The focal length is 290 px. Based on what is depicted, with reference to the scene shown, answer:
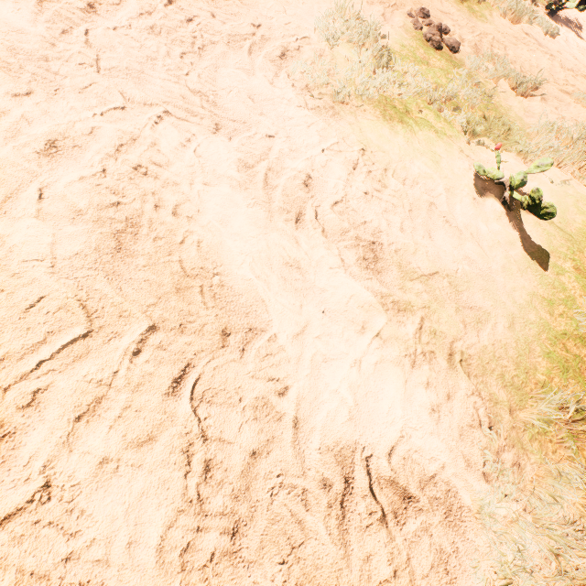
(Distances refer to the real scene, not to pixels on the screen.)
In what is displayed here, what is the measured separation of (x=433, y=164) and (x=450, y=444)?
6.70 feet

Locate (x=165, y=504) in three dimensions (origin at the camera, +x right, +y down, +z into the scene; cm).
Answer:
(-45, 74, 102)

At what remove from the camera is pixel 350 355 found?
1450 millimetres

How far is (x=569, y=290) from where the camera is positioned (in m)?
2.15

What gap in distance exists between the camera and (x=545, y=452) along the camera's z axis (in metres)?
1.53

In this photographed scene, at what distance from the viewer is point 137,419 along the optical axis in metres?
1.10

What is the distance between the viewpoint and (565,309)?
2.05 m

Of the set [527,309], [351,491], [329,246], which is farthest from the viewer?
[527,309]

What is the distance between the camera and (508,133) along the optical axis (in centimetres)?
277

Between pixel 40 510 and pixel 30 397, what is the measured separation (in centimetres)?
36

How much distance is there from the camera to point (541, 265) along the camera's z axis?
7.27 ft

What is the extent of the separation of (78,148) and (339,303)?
162 centimetres

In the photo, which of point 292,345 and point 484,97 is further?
point 484,97

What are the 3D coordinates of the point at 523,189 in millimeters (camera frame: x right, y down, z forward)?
(2049, -925, 2607)

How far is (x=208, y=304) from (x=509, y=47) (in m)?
5.79

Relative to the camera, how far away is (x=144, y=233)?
1459 millimetres

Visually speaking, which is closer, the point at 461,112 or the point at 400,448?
the point at 400,448

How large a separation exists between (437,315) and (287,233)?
39.0 inches

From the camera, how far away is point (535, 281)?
2.10 metres

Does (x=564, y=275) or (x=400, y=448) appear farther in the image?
(x=564, y=275)

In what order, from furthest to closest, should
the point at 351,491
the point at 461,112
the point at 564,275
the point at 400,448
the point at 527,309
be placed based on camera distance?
1. the point at 461,112
2. the point at 564,275
3. the point at 527,309
4. the point at 400,448
5. the point at 351,491

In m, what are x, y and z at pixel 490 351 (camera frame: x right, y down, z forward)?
(1.15, 0.34, 1.71)

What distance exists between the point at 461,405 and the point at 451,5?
5.80 meters
